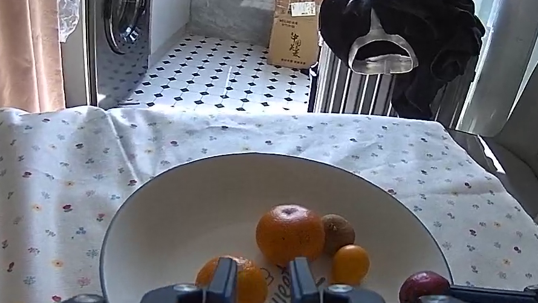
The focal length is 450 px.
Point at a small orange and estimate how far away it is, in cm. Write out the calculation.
Location: (289, 231)
Edges: (255, 240), (323, 227)
Size in the image = √((323 − 255)² + (240 − 227)²) = 69 px
True size ≈ 4.3 cm
Distance from the camera = focal length × true size / size in the image = 450 × 4.3 / 69 = 28.0 cm
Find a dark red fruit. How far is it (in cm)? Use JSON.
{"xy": [424, 283], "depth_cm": 19.1}
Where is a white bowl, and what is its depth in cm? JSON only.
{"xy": [202, 210], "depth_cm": 30.2}
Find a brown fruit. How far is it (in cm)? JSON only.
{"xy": [340, 231], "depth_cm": 29.3}
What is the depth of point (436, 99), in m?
1.24
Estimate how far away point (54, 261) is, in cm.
26.7
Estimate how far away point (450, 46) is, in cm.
105.8
